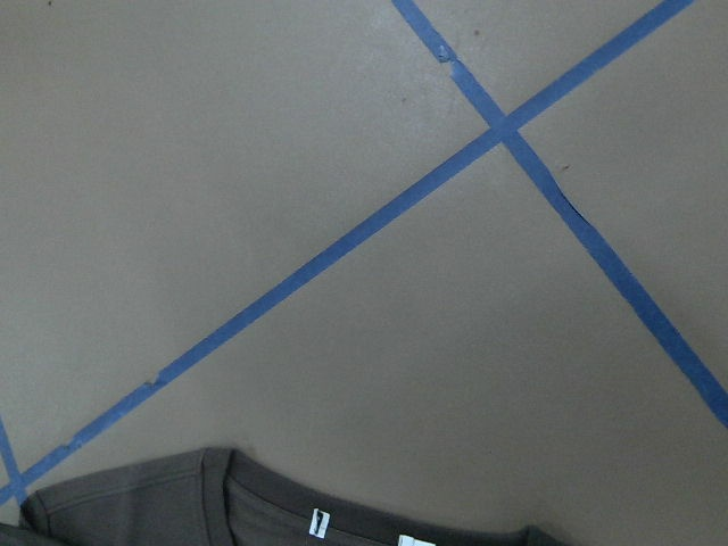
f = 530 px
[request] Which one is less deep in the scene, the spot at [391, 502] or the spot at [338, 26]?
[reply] The spot at [391, 502].
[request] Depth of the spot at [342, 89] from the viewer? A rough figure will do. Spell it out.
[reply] Thirteen inches.
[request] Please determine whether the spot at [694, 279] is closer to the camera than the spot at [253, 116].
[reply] Yep.
